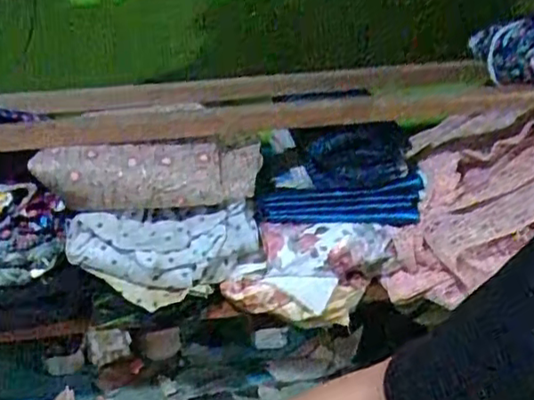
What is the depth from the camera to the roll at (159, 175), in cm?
69.8
